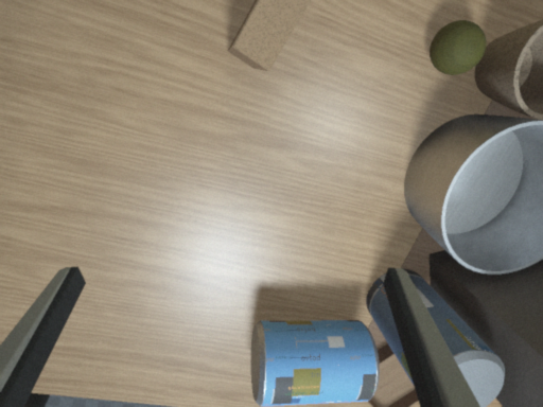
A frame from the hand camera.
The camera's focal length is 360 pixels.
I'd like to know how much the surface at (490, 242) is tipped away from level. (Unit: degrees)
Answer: roughly 86°
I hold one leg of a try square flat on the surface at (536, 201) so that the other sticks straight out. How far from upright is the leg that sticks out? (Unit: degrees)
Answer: roughly 86°
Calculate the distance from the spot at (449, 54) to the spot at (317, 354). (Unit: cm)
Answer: roughly 26.6 cm
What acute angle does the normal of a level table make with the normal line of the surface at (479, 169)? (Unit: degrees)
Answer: roughly 0°
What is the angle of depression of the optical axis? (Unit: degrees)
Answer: roughly 67°
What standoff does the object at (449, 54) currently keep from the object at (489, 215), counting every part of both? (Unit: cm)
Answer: roughly 3.9 cm
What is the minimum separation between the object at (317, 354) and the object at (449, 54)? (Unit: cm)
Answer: roughly 23.6 cm
